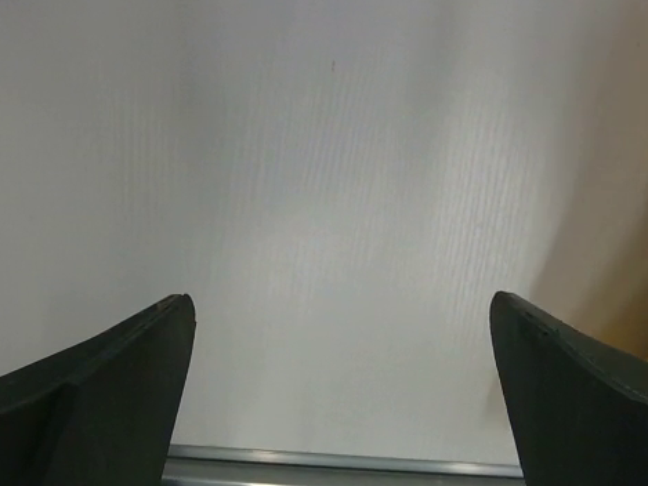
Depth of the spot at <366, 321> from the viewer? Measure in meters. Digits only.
0.367
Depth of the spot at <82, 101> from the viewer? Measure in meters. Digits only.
0.319
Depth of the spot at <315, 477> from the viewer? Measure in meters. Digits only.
0.405
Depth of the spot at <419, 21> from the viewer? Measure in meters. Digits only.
0.313
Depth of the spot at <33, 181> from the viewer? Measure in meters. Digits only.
0.332
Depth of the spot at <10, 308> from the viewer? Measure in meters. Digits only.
0.355
